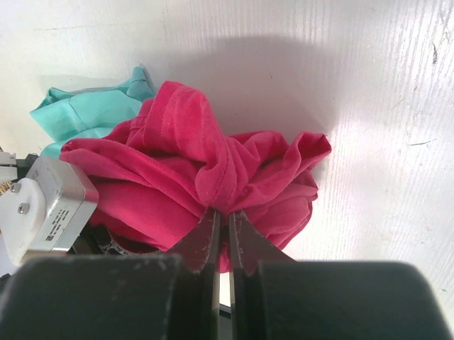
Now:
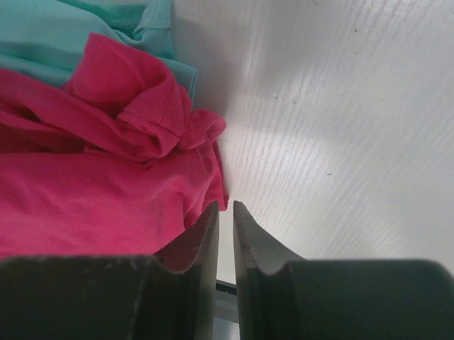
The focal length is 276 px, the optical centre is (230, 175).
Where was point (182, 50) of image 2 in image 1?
hidden
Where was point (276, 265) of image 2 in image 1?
on the gripper
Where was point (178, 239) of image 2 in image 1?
on the gripper
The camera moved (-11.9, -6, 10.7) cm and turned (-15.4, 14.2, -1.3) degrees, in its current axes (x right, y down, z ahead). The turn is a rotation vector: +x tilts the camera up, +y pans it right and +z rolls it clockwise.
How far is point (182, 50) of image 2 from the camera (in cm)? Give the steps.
Match in image 1: hidden, so can't triangulate
Estimated depth ≈ 16.1 cm
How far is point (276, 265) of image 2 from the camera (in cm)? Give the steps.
Match in image 1: it moves with the camera, so can't triangulate
Estimated depth ≈ 6.8 cm
